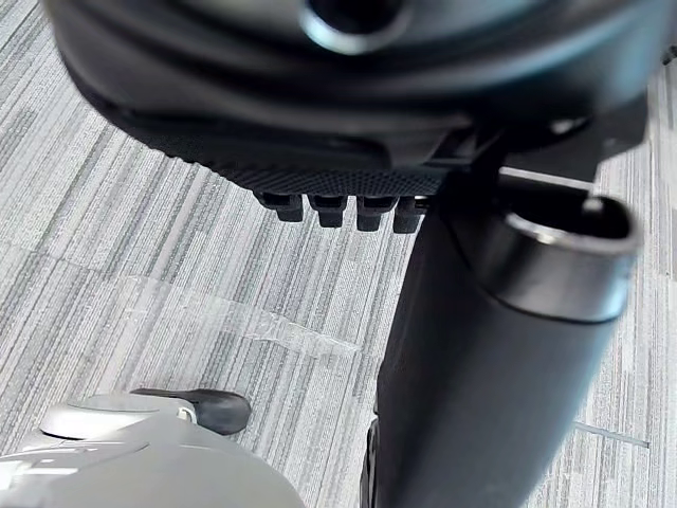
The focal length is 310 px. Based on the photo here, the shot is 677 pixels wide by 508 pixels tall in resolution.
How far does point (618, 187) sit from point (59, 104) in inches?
56.77

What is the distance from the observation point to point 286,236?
2.123 ft

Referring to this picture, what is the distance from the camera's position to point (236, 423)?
52.3 cm

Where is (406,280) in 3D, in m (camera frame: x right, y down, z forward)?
(0.011, 0.002, 0.061)

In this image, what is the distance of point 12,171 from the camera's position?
0.537 m

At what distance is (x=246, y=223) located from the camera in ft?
2.069

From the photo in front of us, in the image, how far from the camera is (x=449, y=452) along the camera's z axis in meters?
0.053

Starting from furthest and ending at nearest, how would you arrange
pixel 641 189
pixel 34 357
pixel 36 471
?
1. pixel 641 189
2. pixel 34 357
3. pixel 36 471

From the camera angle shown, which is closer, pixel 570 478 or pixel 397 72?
pixel 397 72

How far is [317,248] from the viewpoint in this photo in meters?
0.662

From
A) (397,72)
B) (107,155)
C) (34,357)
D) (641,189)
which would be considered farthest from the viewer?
(641,189)

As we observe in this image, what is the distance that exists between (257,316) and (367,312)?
0.221 meters

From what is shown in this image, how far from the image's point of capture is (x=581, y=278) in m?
0.038

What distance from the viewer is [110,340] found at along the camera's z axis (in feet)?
1.693

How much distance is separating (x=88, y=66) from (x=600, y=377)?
1.055 meters

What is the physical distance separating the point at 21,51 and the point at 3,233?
38.7 cm

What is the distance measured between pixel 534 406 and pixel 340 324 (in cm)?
60.3

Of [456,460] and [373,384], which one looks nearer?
[456,460]

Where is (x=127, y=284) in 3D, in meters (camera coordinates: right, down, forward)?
(-0.387, 0.022, 0.543)

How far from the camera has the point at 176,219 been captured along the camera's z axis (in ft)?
1.946

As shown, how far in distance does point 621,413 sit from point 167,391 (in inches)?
41.10

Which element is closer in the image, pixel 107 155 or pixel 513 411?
pixel 513 411

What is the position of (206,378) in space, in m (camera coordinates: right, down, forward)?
(-0.251, 0.185, 0.546)
